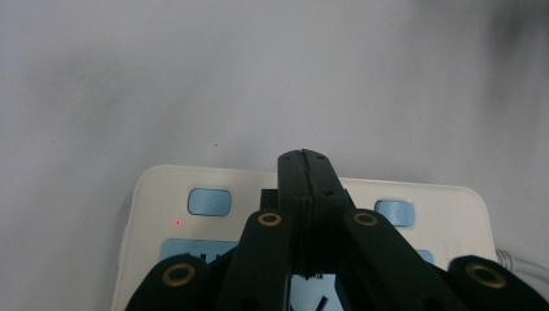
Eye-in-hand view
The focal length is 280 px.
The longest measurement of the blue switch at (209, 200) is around 1.8cm.
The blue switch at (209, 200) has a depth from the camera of 12.3cm.
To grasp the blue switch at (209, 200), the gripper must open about 1.1cm.
